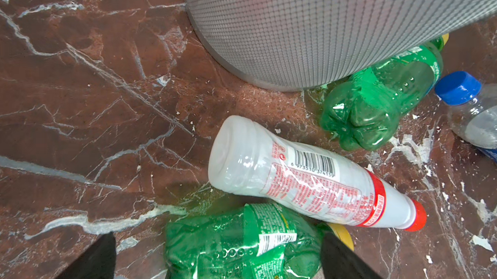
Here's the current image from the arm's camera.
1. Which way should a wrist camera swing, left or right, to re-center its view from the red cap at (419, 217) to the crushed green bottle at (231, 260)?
left
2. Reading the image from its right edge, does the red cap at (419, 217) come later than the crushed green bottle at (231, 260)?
no
